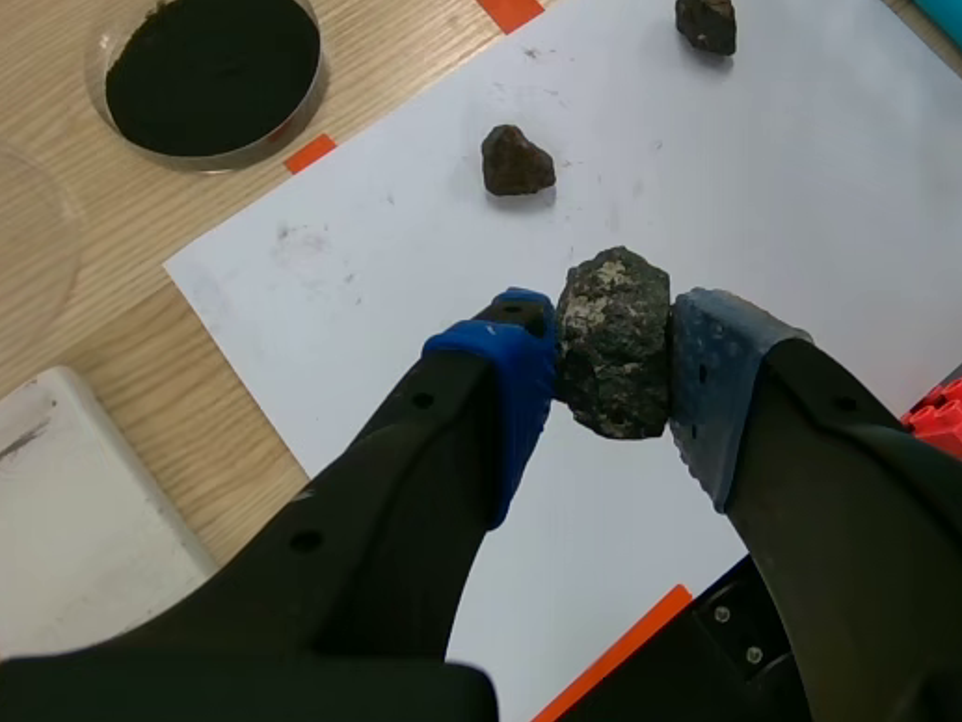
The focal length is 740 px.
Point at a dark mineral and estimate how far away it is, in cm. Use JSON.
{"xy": [614, 302], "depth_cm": 13.8}
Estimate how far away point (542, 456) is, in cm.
25.5
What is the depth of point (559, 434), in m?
0.26
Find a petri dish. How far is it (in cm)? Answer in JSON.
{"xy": [8, 209], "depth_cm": 26.8}
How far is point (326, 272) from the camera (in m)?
0.27
